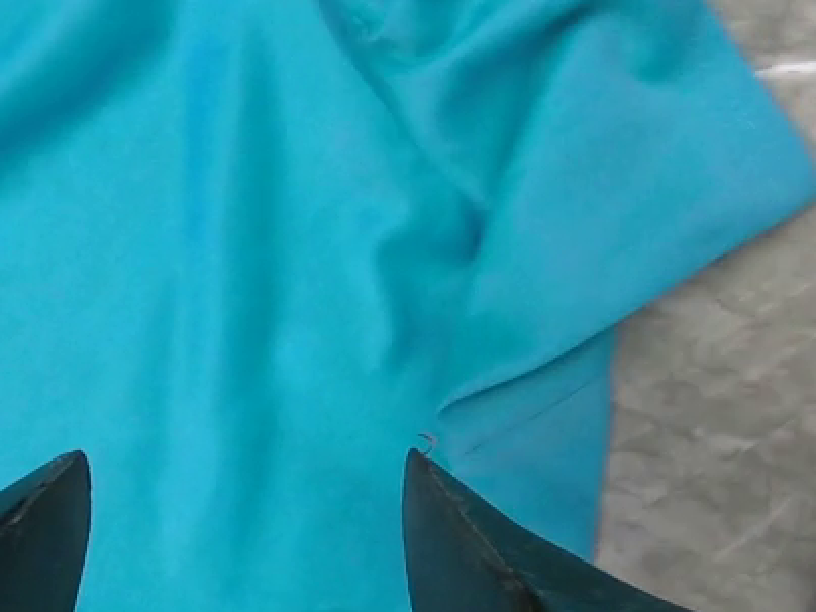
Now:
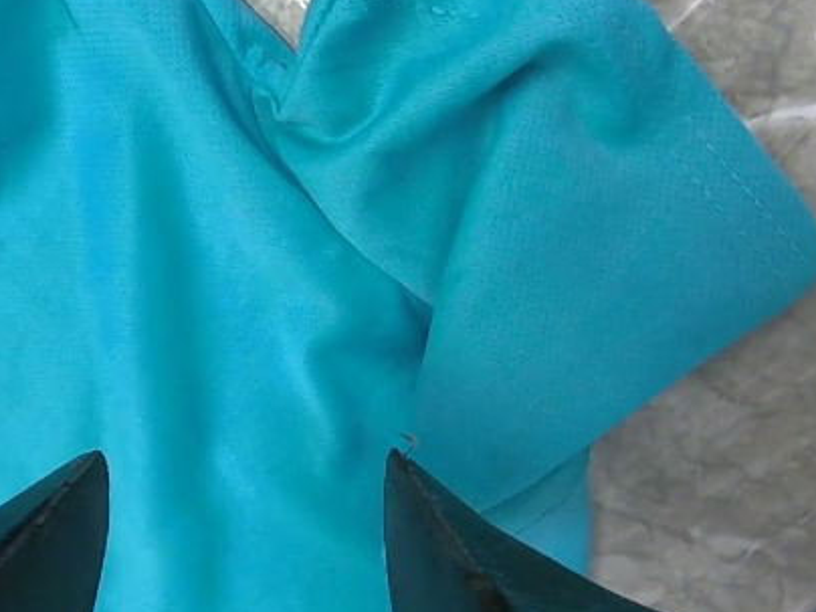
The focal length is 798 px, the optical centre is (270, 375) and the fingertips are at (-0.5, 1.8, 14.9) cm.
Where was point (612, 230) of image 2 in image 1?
[640, 151]
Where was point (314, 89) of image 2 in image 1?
[408, 13]
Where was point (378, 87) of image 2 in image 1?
[460, 18]
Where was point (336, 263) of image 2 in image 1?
[407, 168]
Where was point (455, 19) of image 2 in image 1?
out of view
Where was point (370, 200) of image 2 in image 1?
[445, 111]
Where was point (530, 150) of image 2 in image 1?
[579, 79]
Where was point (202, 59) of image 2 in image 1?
out of view
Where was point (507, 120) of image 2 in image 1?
[564, 51]
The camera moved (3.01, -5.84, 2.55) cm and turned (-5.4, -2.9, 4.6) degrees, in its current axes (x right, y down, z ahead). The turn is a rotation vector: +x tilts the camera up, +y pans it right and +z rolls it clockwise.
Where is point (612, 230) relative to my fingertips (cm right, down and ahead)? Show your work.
Match in image 1: (640, 151)
Lens distortion: small
With the camera's turn undone = (640, 151) rotated by (5.4, 2.9, -4.6) degrees = (680, 28)
Parallax in y = 28 - 230 = -202 px
Pixels from centre = 28 - 375 = -347 px
Depth = (focal length * move down - pixels from centre * move ahead) / parallax = (798 * (-5.84) - (-347) * 2.55) / (-202) = (-4660.32 - (-884.85)) / (-202) = -3775.47 / (-202) = 18.7 cm
Right of the camera = (x - centre x) * depth / focal length = (612 - 270) * 18.7 / 798 = 8.0 cm
Down from the camera = (y - centre y) * depth / focal length = (230 - 375) * 18.7 / 798 = -3.4 cm
Offset = (right, down, depth) - fingertips = (8.0, -3.4, 18.7) - (-0.5, 1.8, 14.9) = (8.5, -5.2, 3.8) cm
Would closing now pinch that exact spot? no
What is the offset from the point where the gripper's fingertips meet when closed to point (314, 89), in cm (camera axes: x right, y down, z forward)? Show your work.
Match in image 1: (408, 13)
Lens distortion: small
With the camera's turn undone = (408, 13) rotated by (5.4, 2.9, -4.6) degrees = (424, -98)
Parallax in y = -98 - 89 = -187 px
Pixels from centre = -98 - 375 = -473 px
Depth = (focal length * move down - pixels from centre * move ahead) / parallax = (798 * (-5.84) - (-473) * 2.55) / (-187) = (-4660.32 - (-1206.15)) / (-187) = -3454.17 / (-187) = 18.5 cm
Right of the camera = (x - centre x) * depth / focal length = (314 - 270) * 18.5 / 798 = 1.0 cm
Down from the camera = (y - centre y) * depth / focal length = (89 - 375) * 18.5 / 798 = -6.6 cm
Offset = (right, down, depth) - fingertips = (1.0, -6.6, 18.5) - (-0.5, 1.8, 14.9) = (1.5, -8.4, 3.6) cm
Would closing now pinch that exact spot? no
